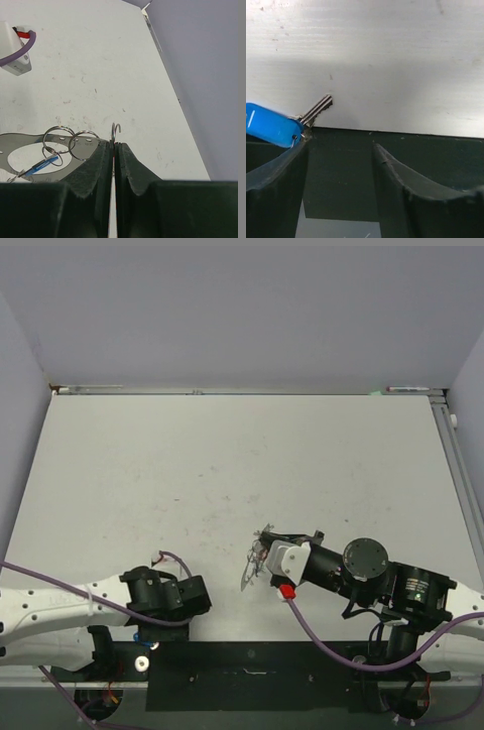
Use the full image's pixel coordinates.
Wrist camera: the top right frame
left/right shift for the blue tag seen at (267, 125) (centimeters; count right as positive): -5.1
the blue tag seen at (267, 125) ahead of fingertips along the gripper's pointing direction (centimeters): 1.3
